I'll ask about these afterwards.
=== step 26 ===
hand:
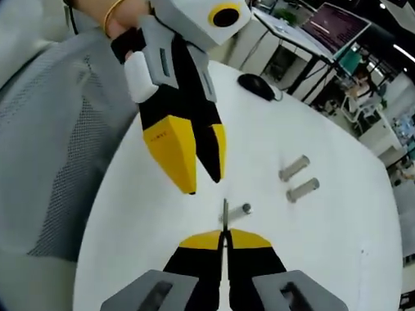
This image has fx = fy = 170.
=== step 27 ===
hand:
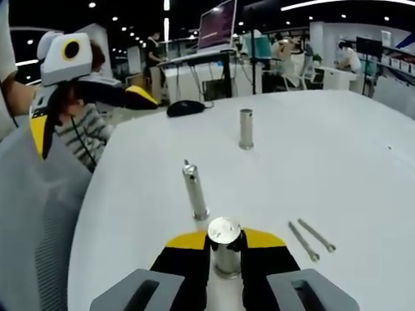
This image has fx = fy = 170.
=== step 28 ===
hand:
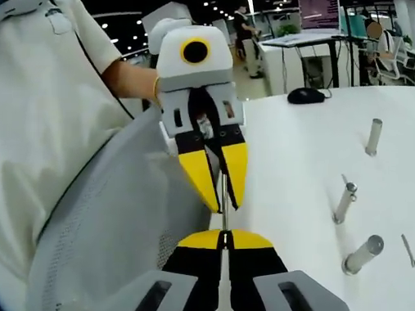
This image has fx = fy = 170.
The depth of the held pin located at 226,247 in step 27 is 9.5 cm.
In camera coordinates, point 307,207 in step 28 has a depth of 19.4 cm.
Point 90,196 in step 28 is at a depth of 17.6 cm.
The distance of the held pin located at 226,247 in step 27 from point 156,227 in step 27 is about 10.4 cm.
